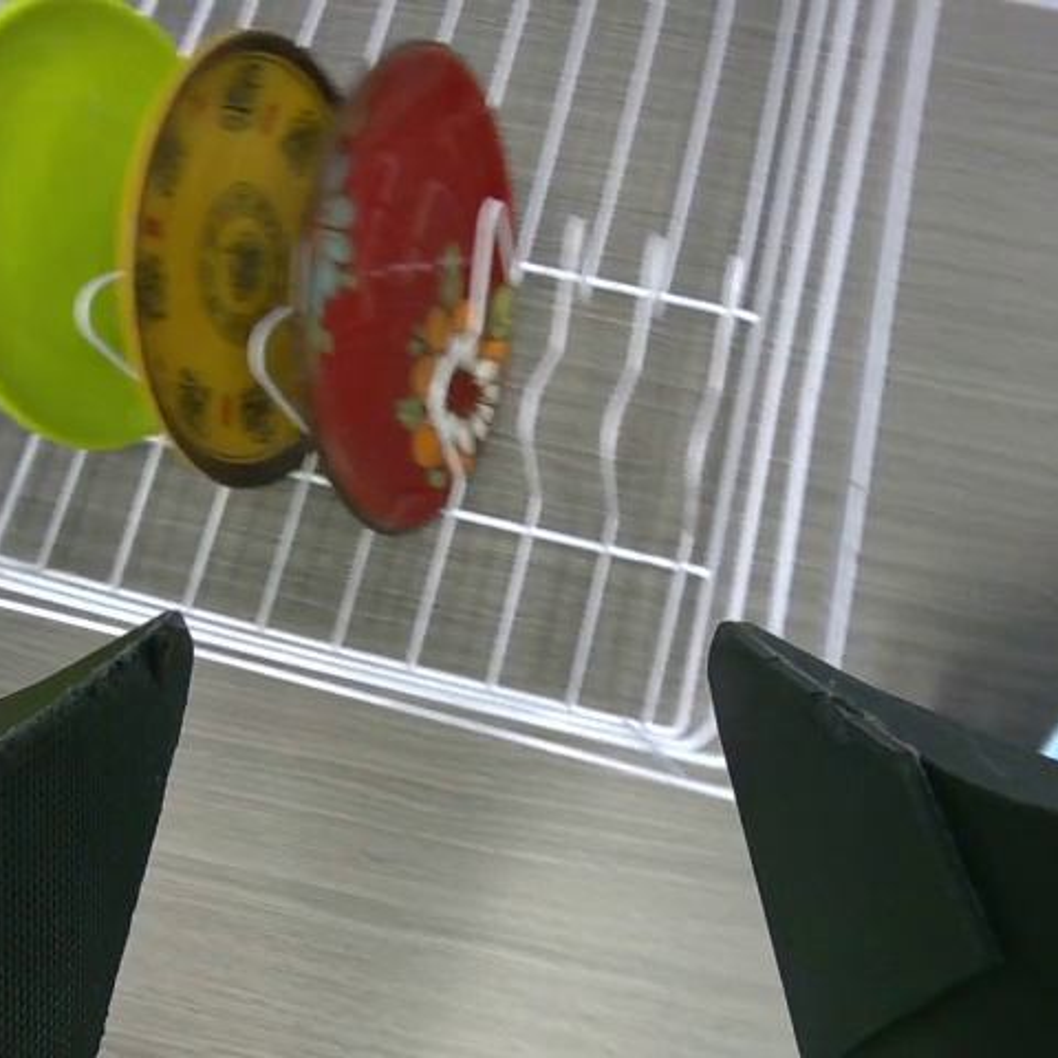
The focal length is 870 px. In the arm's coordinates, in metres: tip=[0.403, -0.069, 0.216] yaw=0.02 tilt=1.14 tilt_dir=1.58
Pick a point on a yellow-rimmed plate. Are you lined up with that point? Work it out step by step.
Yellow-rimmed plate: pixel (228, 155)
Where the gripper would land if lowered straight down: (453, 711)
Offset right in the image ≈ -0.073 m
Offset up in the image ≈ 0.165 m
Image right, in the arm's axes = (cos(yaw), sin(yaw)) = (cos(0.02), sin(0.02)) = (1.000, 0.020)
Image up, in the arm's axes = (-sin(yaw), cos(yaw)) = (-0.020, 1.000)
Move = offset right × image right + offset up × image up = -0.073 × (1.000, 0.020) + 0.165 × (-0.020, 1.000) = (-0.076, 0.164) m
Target = tip + move = (0.403, -0.069) + (-0.076, 0.164) = (0.327, 0.095) m
Length of the move = √((-0.076)² + 0.164²) = 0.181 m
Lined up (within 0.02 m)? 0.181 ≥ 0.02, so no
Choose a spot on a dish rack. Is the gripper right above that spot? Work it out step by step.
Dish rack: pixel (713, 155)
Where the gripper would land if lowered straight down: (453, 711)
Offset right in the image ≈ 0.118 m
Offset up in the image ≈ 0.250 m
Image right, in the arm's axes = (cos(yaw), sin(yaw)) = (cos(0.02), sin(0.02)) = (1.000, 0.020)
Image up, in the arm's axes = (-sin(yaw), cos(yaw)) = (-0.020, 1.000)
Move = offset right × image right + offset up × image up = 0.118 × (1.000, 0.020) + 0.250 × (-0.020, 1.000) = (0.113, 0.252) m
Target = tip + move = (0.403, -0.069) + (0.113, 0.252) = (0.516, 0.183) m
Length of the move = √(0.113² + 0.252²) = 0.276 m
Lined up (within 0.02 m)? 0.276 ≥ 0.02, so no
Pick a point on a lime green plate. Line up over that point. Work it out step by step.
Lime green plate: pixel (51, 87)
Where the gripper would land if lowered straight down: (453, 711)
Offset right in the image ≈ -0.124 m
Offset up in the image ≈ 0.180 m
Image right, in the arm's axes = (cos(yaw), sin(yaw)) = (cos(0.02), sin(0.02)) = (1.000, 0.020)
Image up, in the arm's axes = (-sin(yaw), cos(yaw)) = (-0.020, 1.000)
Move = offset right × image right + offset up × image up = -0.124 × (1.000, 0.020) + 0.180 × (-0.020, 1.000) = (-0.128, 0.178) m
Target = tip + move = (0.403, -0.069) + (-0.128, 0.178) = (0.275, 0.109) m
Length of the move = √((-0.128)² + 0.178²) = 0.219 m
Lined up to begin with (within 0.02 m)? 0.219 ≥ 0.02, so no
